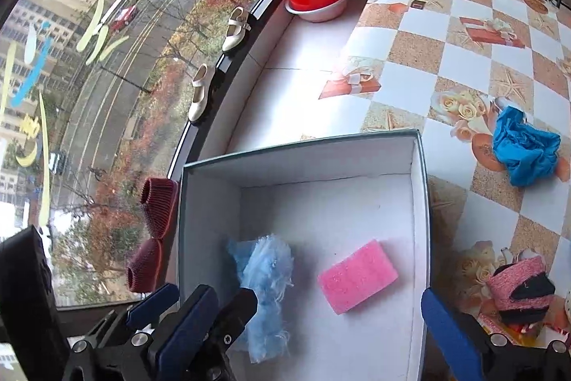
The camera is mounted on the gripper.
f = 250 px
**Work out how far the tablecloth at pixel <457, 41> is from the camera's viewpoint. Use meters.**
Looks like 0.226 meters.

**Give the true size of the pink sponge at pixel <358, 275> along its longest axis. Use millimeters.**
It's 70 millimeters long.

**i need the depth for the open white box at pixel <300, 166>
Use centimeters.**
Roughly 21.7 centimeters from the viewpoint.

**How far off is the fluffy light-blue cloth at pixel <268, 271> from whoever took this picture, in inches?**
Looks like 8.7 inches.

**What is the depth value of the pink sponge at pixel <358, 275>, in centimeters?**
The pink sponge at pixel <358, 275> sits about 22.0 centimeters away.

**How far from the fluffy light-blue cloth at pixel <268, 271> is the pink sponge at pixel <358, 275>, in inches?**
I get 3.2 inches.

